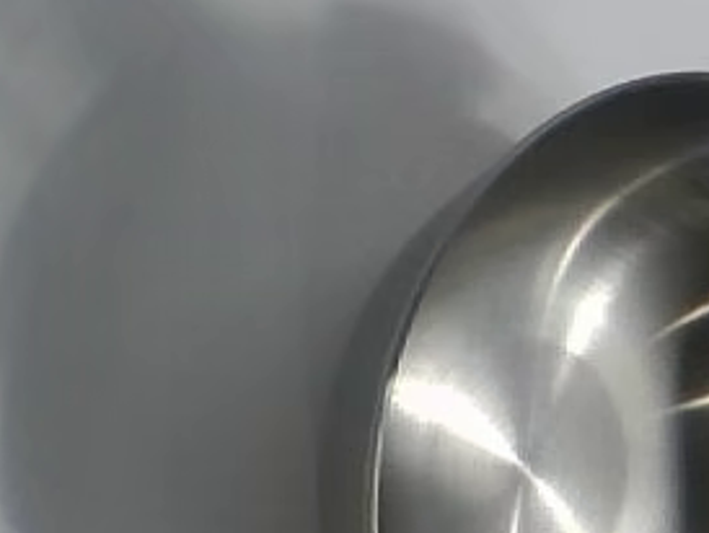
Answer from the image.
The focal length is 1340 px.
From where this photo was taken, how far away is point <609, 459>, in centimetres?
It's roughly 38.9 cm from the lens.
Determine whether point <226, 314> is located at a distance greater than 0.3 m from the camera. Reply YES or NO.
YES
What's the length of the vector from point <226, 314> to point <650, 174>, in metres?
0.124 m or so.
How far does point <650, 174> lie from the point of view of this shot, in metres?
The depth is 0.347 m.
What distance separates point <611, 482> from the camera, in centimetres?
I'd say 38.8 cm.
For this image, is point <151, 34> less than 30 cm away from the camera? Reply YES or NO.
NO
